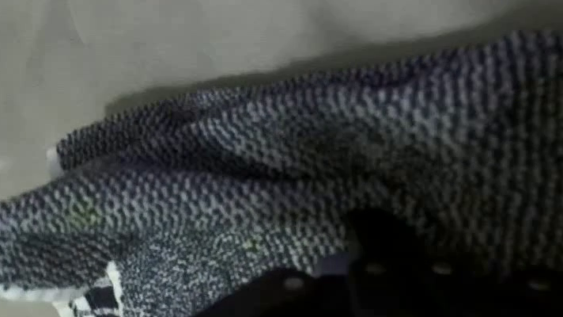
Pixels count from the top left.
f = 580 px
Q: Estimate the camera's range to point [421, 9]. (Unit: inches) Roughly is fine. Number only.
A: 7
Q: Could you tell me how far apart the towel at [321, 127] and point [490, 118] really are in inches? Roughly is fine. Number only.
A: 2
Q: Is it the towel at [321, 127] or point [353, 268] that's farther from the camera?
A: towel at [321, 127]
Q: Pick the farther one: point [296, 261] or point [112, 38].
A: point [112, 38]
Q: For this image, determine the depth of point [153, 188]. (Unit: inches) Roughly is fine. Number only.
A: 7
